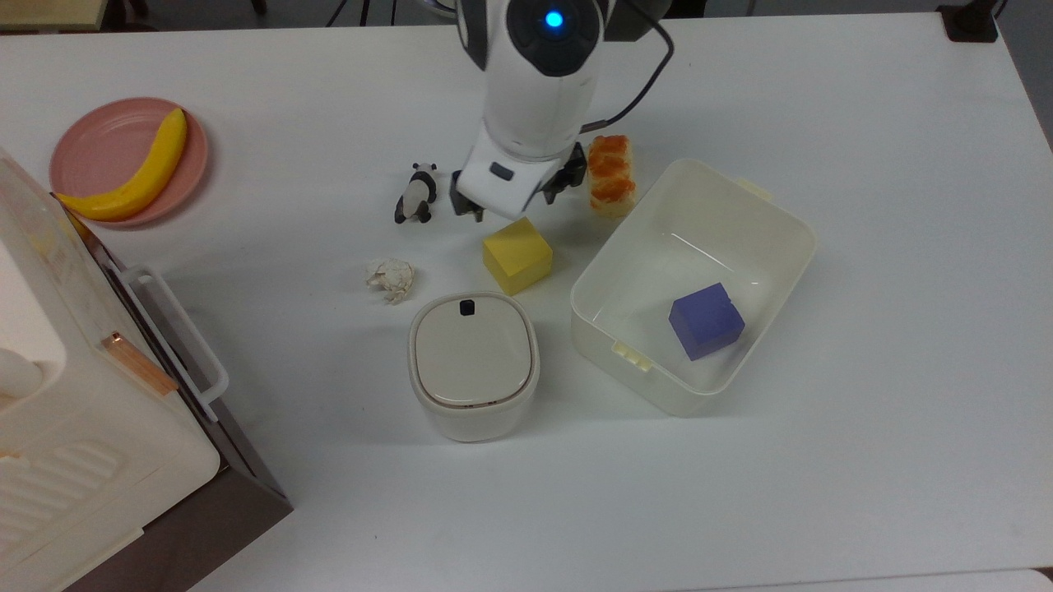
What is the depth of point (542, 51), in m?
0.52
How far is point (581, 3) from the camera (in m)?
0.52
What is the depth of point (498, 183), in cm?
64.4
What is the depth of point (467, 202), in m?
0.77
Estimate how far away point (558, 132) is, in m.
0.59
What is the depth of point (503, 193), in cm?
64.4
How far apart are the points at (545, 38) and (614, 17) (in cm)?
11.2
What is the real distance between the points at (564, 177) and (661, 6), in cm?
24.3
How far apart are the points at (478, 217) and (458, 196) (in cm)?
7.7
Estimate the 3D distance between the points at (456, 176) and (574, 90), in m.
0.24
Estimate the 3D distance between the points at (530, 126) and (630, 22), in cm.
12.7
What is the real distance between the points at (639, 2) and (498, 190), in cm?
19.2
